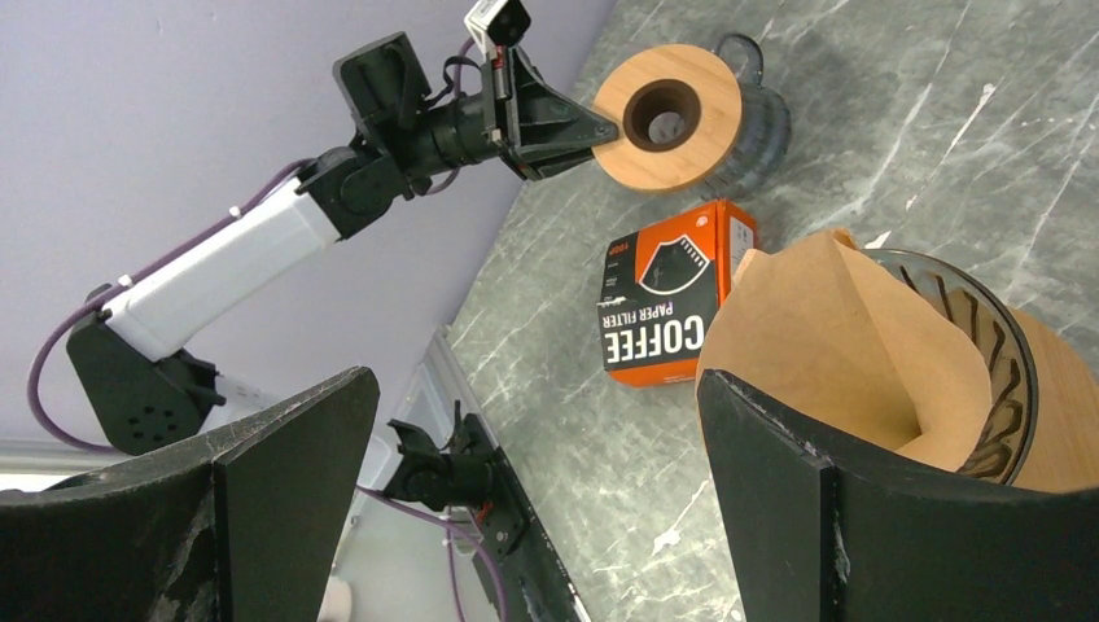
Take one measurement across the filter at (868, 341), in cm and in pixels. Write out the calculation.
Actual size ≈ 9.8 cm
Edges: (730, 293), (992, 384)
Size in pixels = √((992 − 730)² + (384 − 293)²) = 277 px
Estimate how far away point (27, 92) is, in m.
0.560
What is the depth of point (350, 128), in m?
0.708
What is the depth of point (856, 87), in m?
0.452
